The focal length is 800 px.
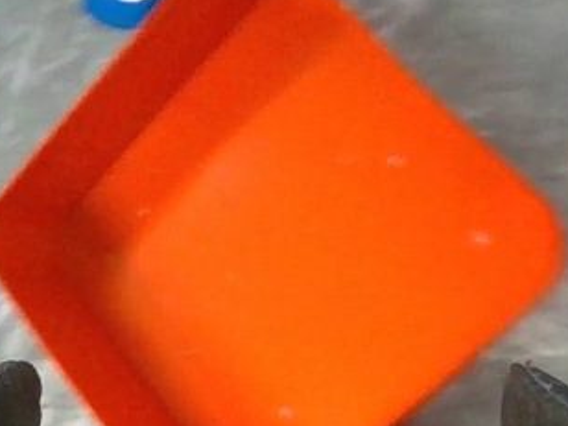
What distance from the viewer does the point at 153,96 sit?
37.0cm

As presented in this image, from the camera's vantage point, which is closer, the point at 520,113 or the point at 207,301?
the point at 520,113

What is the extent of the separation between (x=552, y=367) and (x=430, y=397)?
0.164 ft

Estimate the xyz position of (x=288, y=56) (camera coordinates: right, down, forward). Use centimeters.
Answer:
(0.2, -6.9, 36.4)

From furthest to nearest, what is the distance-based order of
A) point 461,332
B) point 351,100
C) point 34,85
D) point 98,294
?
1. point 34,85
2. point 98,294
3. point 351,100
4. point 461,332

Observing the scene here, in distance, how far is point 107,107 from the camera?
1.154ft

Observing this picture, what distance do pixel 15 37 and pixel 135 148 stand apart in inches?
3.88

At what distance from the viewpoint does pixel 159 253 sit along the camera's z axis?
0.379 meters

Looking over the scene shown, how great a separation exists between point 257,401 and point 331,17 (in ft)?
0.565

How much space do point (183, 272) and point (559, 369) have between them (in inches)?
6.74

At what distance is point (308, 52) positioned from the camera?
0.361m

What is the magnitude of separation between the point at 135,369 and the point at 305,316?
89 millimetres

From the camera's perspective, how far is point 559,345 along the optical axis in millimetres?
310

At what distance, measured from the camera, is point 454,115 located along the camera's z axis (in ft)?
1.102

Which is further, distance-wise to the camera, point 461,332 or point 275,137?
point 275,137

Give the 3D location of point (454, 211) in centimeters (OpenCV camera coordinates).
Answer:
(7.0, 0.0, 32.9)

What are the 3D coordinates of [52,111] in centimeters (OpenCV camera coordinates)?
(-11.7, -5.1, 41.3)

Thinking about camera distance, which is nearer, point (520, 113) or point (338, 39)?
point (520, 113)

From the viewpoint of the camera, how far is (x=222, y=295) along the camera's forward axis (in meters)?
0.364

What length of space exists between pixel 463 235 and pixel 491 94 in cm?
5.9

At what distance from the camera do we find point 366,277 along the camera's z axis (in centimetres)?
34.0

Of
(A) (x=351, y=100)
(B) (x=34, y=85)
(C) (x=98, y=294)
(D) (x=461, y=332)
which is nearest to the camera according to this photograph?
(D) (x=461, y=332)

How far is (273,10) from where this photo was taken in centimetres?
36.9
